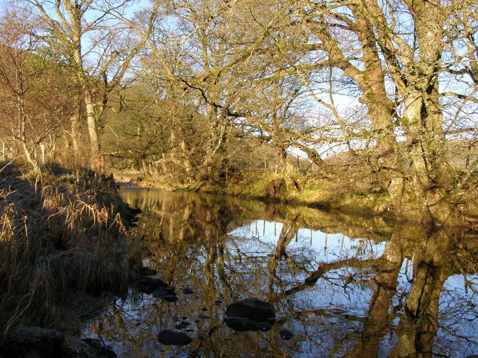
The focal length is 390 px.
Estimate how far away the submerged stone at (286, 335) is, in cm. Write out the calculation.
Edge pixels: (279, 334), (294, 334)
Real size: about 16.3 cm
Size in the image = 294 - 279 = 15 px
Depth = focal length * real size / size in the image = 390 * 16.3 / 15 = 423.8 cm
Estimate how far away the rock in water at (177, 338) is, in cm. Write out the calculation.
Edge pixels: (157, 337), (192, 338)
Real size: about 36.4 cm
Size in the image = sqrt((192 - 157)^2 + (338 - 337)^2) = 35 px
Depth = focal length * real size / size in the image = 390 * 36.4 / 35 = 405.6 cm
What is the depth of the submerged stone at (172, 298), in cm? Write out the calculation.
Edge pixels: (164, 298), (178, 298)
Real size: about 19.2 cm
Size in the image = 178 - 164 = 14 px
Depth = focal length * real size / size in the image = 390 * 19.2 / 14 = 534.9 cm
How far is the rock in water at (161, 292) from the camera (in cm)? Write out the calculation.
Edge pixels: (153, 296), (164, 287)
Real size: about 19.6 cm
Size in the image = sqrt((164 - 153)^2 + (296 - 287)^2) = 14 px
Depth = focal length * real size / size in the image = 390 * 19.6 / 14 = 546.0 cm
